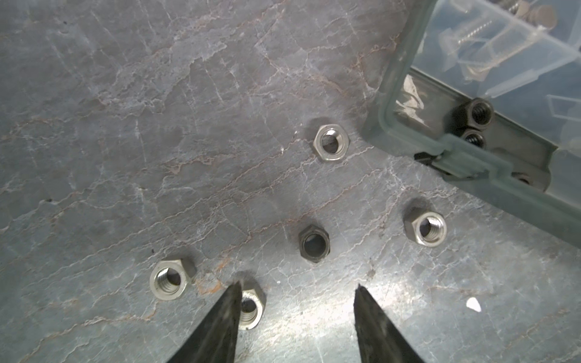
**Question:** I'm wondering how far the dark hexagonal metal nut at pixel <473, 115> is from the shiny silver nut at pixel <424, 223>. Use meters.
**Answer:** 0.082

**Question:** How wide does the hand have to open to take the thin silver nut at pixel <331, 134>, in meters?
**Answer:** 0.025

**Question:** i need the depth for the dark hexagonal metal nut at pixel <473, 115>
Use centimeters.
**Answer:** 14.9

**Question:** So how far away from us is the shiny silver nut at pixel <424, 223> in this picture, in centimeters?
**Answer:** 15.1

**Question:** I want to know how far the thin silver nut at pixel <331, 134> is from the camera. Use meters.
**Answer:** 0.145

